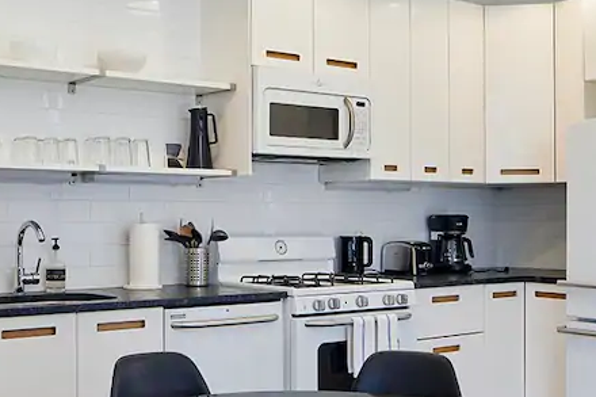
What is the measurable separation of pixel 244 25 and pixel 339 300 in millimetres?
1340

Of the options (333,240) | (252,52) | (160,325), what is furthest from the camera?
(333,240)

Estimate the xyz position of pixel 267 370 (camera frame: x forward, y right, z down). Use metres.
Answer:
(3.80, -0.13, 0.73)

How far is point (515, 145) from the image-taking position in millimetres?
5197

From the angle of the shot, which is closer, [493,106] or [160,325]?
[160,325]

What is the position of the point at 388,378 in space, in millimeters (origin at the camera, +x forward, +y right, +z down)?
(2828, 275, 560)

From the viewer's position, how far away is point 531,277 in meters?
5.00

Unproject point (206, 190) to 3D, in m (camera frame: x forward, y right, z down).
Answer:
(4.39, -0.45, -0.04)

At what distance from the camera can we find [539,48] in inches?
202

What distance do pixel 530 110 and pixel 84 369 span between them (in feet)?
9.93

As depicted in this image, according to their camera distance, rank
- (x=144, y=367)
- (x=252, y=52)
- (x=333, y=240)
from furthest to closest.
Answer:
1. (x=333, y=240)
2. (x=252, y=52)
3. (x=144, y=367)

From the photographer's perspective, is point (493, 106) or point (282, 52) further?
point (493, 106)

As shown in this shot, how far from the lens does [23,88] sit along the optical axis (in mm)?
3794

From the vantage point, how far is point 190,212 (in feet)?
14.2

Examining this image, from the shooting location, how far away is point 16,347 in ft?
10.1

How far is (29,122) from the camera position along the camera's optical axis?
12.5 feet

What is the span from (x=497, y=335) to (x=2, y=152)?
274cm

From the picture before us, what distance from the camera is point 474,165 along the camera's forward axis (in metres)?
5.17

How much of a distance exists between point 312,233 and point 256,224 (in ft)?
1.31

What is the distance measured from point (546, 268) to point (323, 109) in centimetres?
193

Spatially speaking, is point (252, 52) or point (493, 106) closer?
point (252, 52)

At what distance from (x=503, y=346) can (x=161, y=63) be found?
2327 millimetres

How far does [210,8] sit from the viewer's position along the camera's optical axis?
4.38 meters
